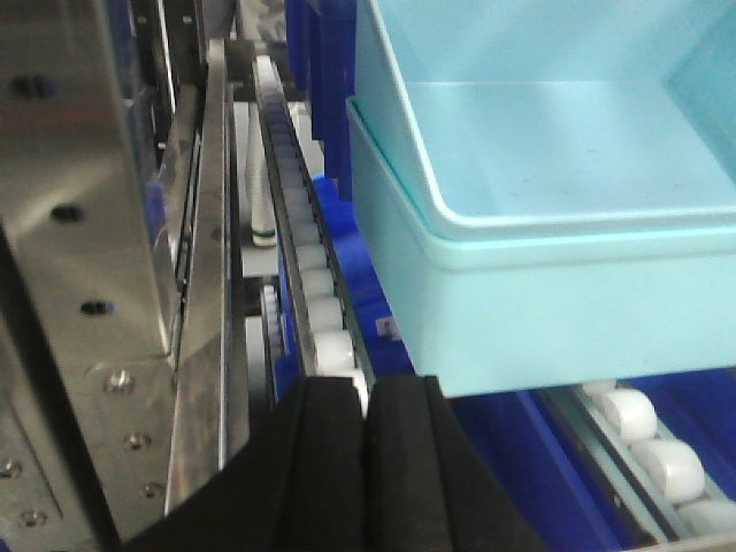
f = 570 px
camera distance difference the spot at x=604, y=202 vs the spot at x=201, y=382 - 11.2 centimeters
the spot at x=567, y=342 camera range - 30.0 centimeters
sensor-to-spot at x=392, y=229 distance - 32.0 centimeters
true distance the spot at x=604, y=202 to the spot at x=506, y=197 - 6.8 centimeters
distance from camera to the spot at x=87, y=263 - 22.9 centimeters
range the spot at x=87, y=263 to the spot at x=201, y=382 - 8.6 centimeters
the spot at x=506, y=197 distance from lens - 39.2 centimeters
